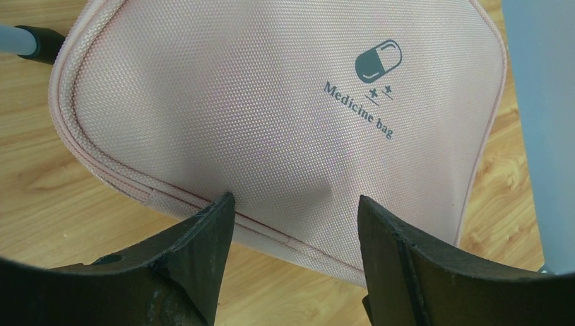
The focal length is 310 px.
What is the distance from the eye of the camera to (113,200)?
0.680ft

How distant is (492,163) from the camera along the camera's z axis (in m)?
0.405

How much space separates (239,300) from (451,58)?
248mm

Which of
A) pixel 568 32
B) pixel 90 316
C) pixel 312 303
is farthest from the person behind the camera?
pixel 568 32

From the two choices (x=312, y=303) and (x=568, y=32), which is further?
(x=568, y=32)

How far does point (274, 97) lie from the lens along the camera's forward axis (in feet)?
0.498

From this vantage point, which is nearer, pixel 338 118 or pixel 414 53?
pixel 338 118

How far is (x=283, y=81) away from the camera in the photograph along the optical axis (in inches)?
6.03

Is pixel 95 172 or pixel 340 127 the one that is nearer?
pixel 95 172

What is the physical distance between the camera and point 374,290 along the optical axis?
115mm

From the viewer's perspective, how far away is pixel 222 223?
12.5cm

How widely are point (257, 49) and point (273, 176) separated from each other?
0.202ft

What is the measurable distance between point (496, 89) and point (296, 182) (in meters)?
0.205

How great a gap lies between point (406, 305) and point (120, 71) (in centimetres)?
13.5

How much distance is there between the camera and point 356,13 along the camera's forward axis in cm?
17.5

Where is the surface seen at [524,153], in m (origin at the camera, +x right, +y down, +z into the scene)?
(0.354, -0.014, 0.440)

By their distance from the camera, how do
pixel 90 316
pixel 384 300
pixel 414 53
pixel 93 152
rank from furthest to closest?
pixel 414 53 > pixel 93 152 > pixel 384 300 > pixel 90 316

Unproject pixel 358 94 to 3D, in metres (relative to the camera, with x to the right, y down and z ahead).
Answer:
(0.041, -0.040, 0.175)

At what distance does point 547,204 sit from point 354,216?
46.2cm

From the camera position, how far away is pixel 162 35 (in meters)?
0.133

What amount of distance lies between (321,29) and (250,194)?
0.095 m

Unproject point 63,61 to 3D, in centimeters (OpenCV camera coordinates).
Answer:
(-8.6, -3.9, 11.9)

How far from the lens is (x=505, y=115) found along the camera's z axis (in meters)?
0.416
